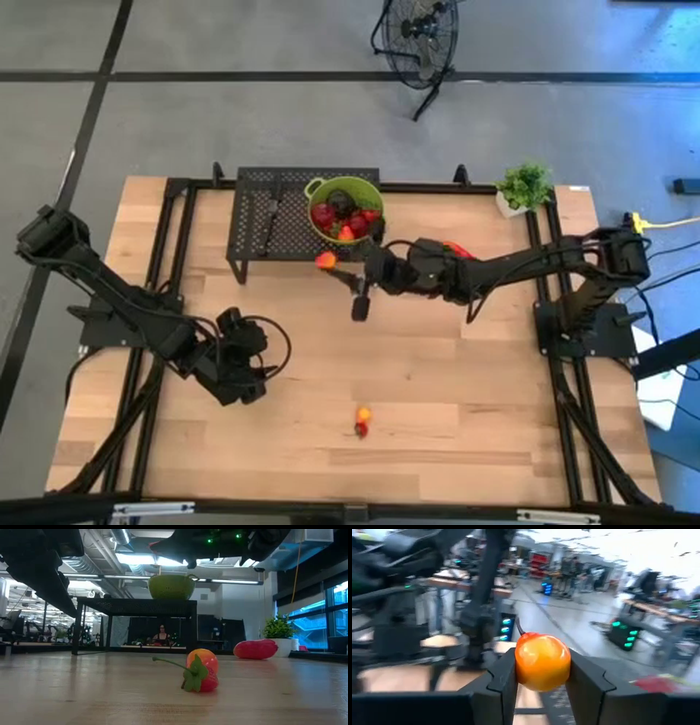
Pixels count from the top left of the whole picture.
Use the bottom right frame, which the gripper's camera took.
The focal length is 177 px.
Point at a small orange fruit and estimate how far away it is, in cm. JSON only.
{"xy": [542, 661], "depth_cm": 8.4}
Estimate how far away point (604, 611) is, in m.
5.363
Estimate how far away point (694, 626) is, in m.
2.495
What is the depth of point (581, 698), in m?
0.077
